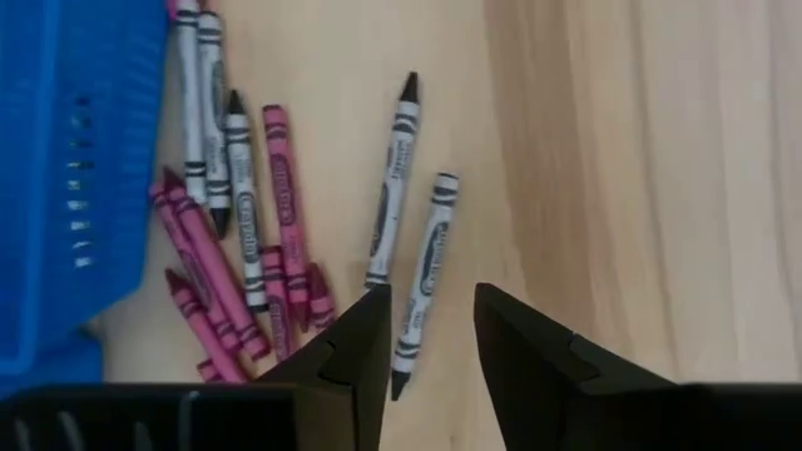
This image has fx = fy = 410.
How far do I shift left or right to line up with the blue basket at (82,45)? Give it in inches. Positive means right. -4.3
From fingertips to the white crayon at (191,94), what's the distance? Give it in inches. 5.2
Relative to the gripper, how far over to the left or right is the red crayon at (273,114)? Give it in inches. Use signs: + is right. -2.3
In the direction the fingers point, how far is the blue basket at (82,45) ahead of the jaws? Give it in inches. 1.7
To aim the TCP right at the blue basket at (82,45), is that up or down in the image? up
